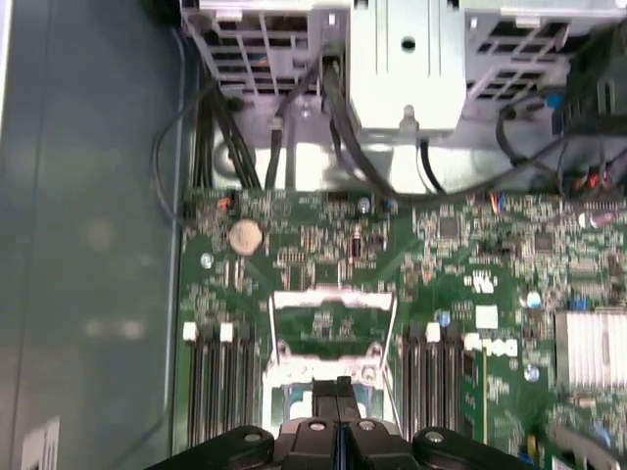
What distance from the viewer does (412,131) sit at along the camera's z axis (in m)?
0.163

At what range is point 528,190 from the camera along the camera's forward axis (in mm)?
249

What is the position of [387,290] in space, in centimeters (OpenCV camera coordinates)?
(4.5, 3.1, 23.3)

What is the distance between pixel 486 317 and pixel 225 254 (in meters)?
0.161

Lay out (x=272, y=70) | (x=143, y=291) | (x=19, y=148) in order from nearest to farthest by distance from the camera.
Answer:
(x=19, y=148) < (x=143, y=291) < (x=272, y=70)

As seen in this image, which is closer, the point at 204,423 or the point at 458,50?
the point at 458,50

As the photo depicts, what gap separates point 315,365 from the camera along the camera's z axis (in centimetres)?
22.1

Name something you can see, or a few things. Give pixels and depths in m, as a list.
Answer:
- cpu cover (333, 300): 0.228 m

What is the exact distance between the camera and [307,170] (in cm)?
25.5

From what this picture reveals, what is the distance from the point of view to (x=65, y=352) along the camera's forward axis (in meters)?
0.130

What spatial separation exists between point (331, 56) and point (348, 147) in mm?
47

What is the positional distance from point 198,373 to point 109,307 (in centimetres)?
8.3

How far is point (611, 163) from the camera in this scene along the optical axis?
231 millimetres

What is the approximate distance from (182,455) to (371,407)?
156 mm

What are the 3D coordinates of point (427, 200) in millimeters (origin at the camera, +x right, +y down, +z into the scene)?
(68, -23, 228)

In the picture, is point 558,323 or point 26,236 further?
point 558,323

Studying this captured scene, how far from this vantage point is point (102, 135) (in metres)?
0.151

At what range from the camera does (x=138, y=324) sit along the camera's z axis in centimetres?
18.7
